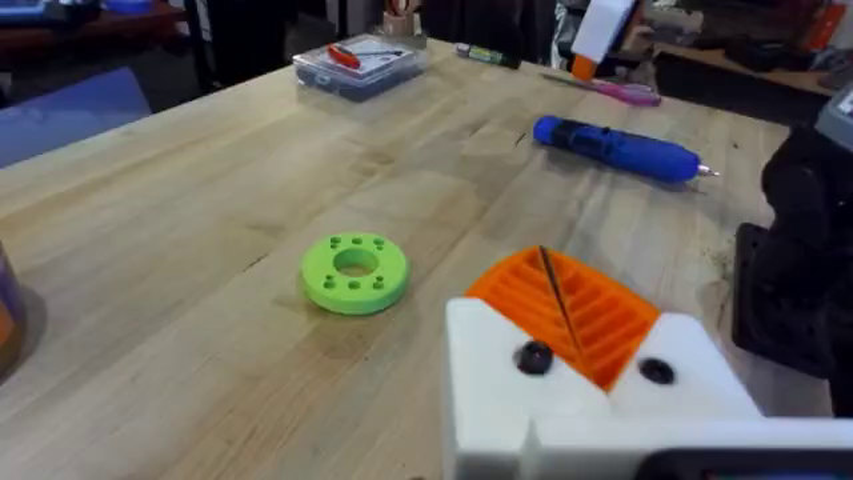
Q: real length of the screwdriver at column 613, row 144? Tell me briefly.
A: Somewhere around 246 mm.
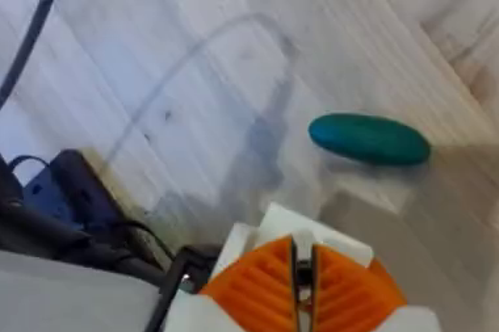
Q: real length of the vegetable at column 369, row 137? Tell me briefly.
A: Somewhere around 90 mm.
